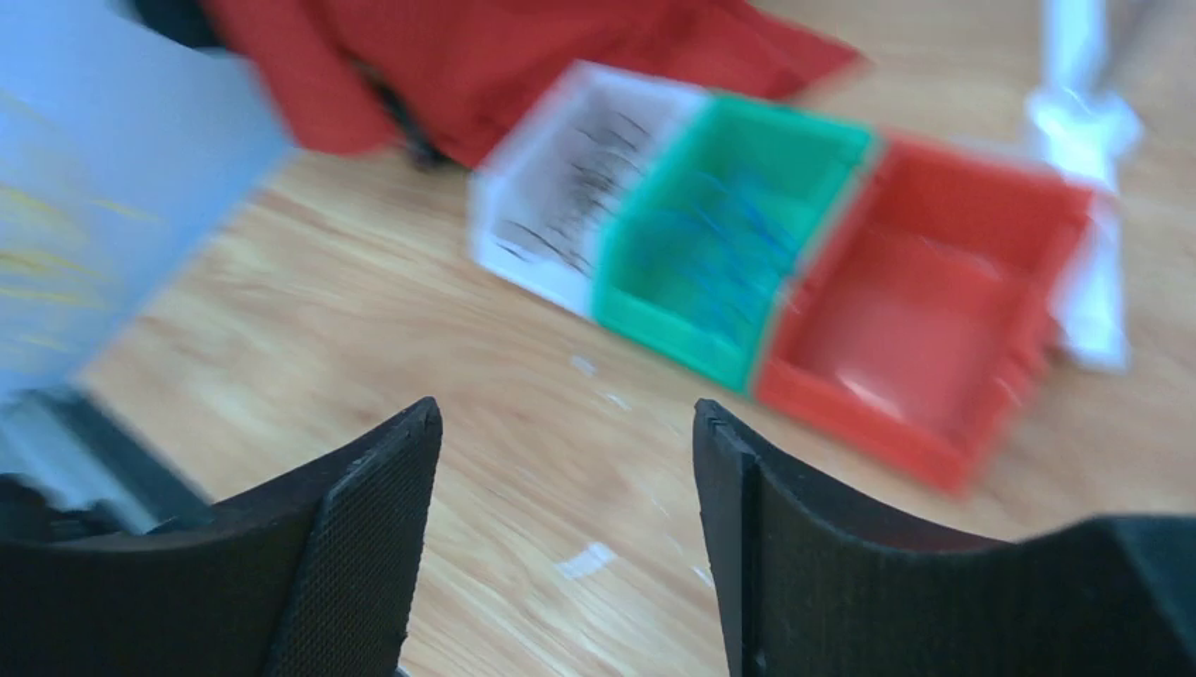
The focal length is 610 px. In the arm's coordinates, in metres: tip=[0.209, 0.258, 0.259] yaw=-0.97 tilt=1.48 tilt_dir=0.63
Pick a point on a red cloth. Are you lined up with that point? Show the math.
Red cloth: at (467, 55)
Going straight down, the gripper lands at: (695, 606)
Gap right in the picture ≈ -0.129 m
Gap up in the picture ≈ 0.393 m
Picture right, in the arm's axes = (cos(yaw), sin(yaw)) = (cos(-0.97), sin(-0.97)) = (0.565, -0.825)
Picture up, in the arm's axes = (-sin(yaw), cos(yaw)) = (0.825, 0.565)
Move = gap right × picture right + gap up × picture up = -0.129 × (0.565, -0.825) + 0.393 × (0.825, 0.565) = (0.251, 0.328) m
New position = tip + move = (0.209, 0.258) + (0.251, 0.328) = (0.460, 0.586) m
Length of the move = √(0.251² + 0.328²) = 0.413 m
Lined up (within 0.02 m)? 0.413 ≥ 0.02, so no
